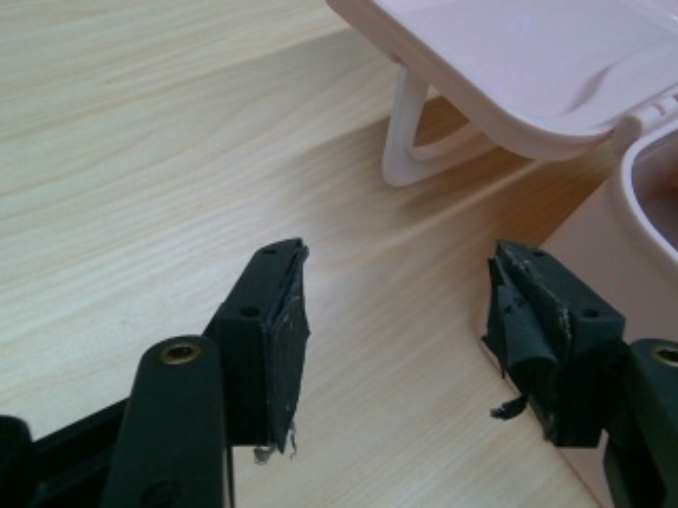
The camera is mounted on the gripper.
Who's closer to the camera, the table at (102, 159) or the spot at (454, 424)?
spot at (454, 424)
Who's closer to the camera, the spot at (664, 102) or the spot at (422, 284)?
spot at (664, 102)
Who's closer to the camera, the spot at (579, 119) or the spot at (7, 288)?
spot at (579, 119)
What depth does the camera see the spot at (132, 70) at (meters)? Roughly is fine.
0.29
